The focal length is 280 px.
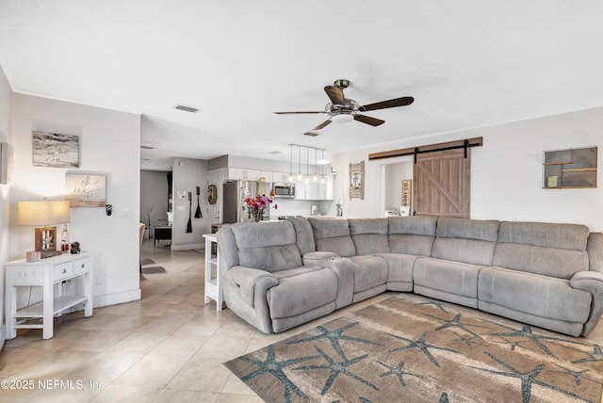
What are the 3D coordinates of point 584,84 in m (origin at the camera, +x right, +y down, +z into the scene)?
(2.96, -1.22, 2.97)

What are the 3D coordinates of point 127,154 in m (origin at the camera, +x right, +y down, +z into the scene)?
(-2.35, -0.63, 3.84)

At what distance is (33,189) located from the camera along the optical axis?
10.7 feet

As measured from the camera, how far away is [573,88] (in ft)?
10.1

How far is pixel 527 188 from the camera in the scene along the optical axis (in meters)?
4.14

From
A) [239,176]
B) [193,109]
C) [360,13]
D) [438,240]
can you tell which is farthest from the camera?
[239,176]

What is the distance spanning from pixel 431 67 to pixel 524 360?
2.73 m

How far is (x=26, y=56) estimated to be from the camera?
244cm

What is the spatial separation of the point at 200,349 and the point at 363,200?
4.64 meters

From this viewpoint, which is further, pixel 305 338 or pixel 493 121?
pixel 493 121

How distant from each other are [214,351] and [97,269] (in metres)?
2.15

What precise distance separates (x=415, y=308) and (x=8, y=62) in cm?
505

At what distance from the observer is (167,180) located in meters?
11.0

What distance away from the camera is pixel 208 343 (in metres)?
2.73

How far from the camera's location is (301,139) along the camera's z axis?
565cm

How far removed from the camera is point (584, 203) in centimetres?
366

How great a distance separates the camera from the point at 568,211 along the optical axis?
378cm

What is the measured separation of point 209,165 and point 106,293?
5285 millimetres

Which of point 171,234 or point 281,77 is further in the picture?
point 171,234

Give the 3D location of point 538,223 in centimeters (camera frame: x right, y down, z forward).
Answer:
(318, 30, 381)

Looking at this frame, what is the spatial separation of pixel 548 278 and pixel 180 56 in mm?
4575

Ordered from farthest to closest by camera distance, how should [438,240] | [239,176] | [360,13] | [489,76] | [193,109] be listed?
1. [239,176]
2. [438,240]
3. [193,109]
4. [489,76]
5. [360,13]

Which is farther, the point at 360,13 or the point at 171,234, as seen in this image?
the point at 171,234
